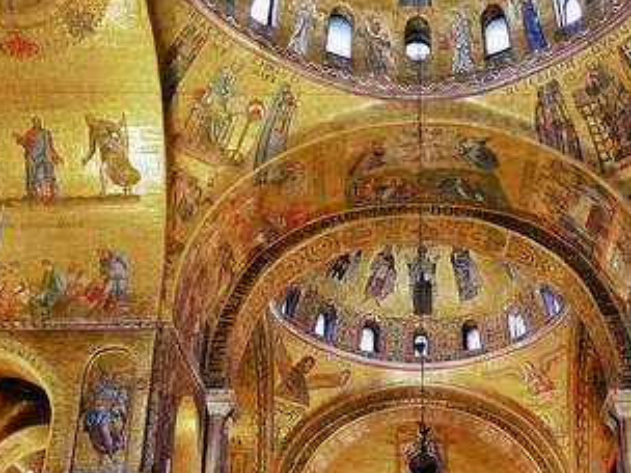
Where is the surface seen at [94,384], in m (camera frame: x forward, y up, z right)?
(18.29, -2.56, -3.77)

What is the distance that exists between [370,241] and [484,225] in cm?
251

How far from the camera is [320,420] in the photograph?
1153 inches

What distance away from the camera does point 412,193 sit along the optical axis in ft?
71.8

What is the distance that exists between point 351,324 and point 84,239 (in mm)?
12156

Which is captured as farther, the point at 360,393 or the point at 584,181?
the point at 360,393

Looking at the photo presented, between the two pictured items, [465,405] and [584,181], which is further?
[465,405]

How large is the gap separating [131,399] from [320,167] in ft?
19.5

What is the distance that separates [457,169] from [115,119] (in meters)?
6.83

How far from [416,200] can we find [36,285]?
7.83m

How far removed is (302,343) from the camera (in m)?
28.6

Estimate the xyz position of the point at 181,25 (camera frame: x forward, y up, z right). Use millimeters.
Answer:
(18318, 3610, -2271)

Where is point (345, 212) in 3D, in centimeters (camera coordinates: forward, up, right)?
(2218, 50, 65)

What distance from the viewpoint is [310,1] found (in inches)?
808

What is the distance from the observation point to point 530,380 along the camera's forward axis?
28035mm

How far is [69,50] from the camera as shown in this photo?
58.2 feet

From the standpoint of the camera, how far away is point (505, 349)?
1105 inches

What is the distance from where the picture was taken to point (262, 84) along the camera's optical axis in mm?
19495

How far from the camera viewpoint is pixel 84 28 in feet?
57.7

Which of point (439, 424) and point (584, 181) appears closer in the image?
point (584, 181)

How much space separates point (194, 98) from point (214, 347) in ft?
17.8
